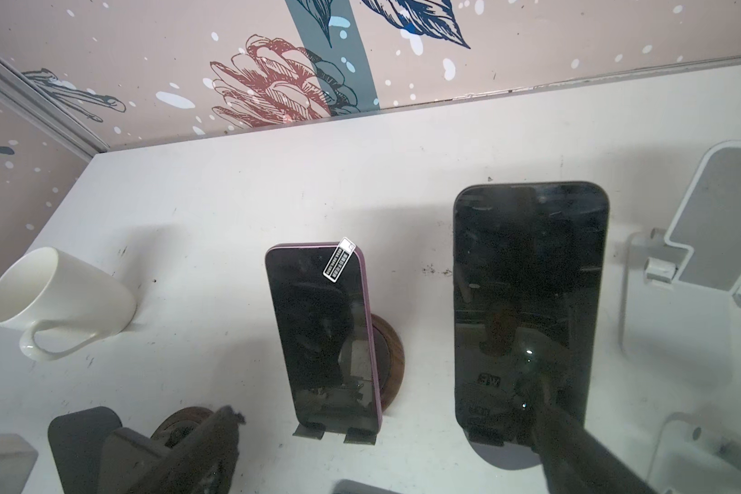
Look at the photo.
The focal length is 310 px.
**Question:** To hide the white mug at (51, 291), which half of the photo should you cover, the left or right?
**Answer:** left

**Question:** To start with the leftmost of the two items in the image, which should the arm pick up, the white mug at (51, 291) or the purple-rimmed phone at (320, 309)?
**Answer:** the white mug

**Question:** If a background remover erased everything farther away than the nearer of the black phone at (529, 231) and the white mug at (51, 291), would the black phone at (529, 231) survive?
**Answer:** yes

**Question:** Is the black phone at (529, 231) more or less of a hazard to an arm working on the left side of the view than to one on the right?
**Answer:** less

